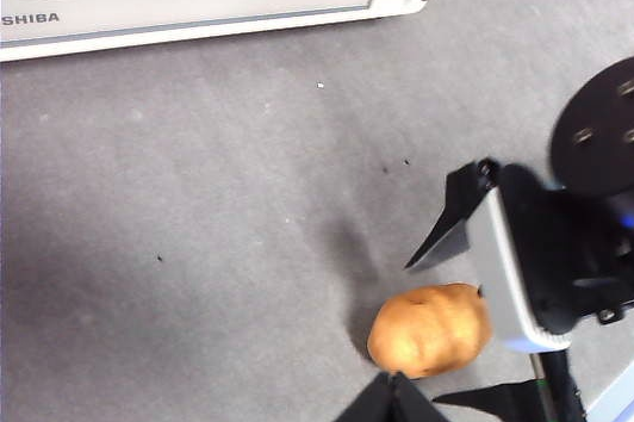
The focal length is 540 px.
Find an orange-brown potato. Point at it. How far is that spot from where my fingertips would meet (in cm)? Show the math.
Where the fingertips would meet: pixel (394, 410), depth: about 12.3 cm
Orange-brown potato: pixel (429, 329), depth: about 34.4 cm
Forward = object depth - fingertip depth = 34.4 - 12.3 = 22.1 cm
Right of the fingertips: about 2.4 cm
Down from the fingertips: about 0.1 cm
Distance = sqrt(forward^2 + right^2 + down^2) = sqrt(22.1^2 + 2.4^2 + 0.1^2) = 22.2 cm
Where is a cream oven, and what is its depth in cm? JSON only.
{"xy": [180, 19], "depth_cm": 36.1}
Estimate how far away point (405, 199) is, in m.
0.444
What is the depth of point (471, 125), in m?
0.509
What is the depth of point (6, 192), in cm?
31.6
